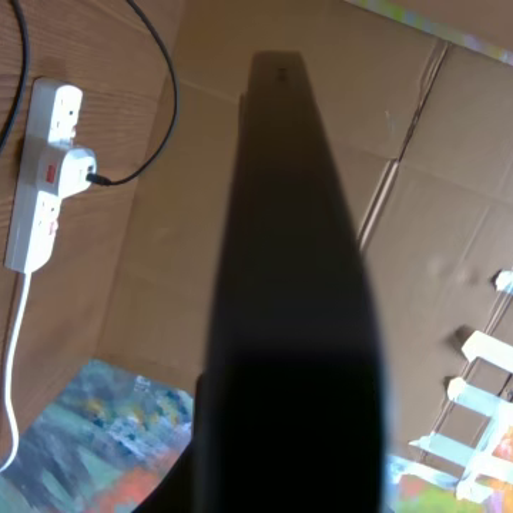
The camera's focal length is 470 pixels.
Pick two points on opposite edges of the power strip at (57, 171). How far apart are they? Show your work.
Physical size ~ 20.4 cm
Endpoints: (42, 266), (71, 86)
Apparent size = sqrt((71 - 42)**2 + (266 - 86)**2) = 182 px
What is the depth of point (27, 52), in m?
0.413
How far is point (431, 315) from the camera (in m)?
0.926
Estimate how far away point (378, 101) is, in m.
0.820
